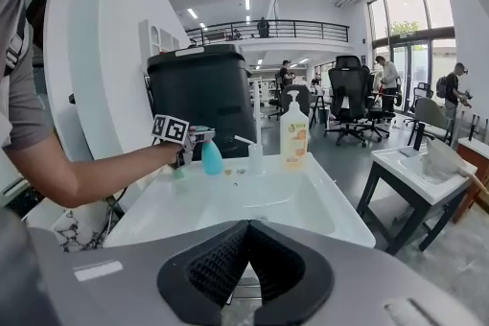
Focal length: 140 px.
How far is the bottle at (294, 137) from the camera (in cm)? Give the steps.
Actual size ≈ 29.6 cm
Endpoints: (294, 91), (294, 169)
Size in the image = 169 − 91 = 78 px
Distance = focal length × actual size ÷ size in the image = 140 × 29.6 ÷ 78 = 53.1 cm
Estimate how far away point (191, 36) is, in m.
5.014
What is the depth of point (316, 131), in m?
2.527
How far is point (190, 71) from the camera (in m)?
0.639
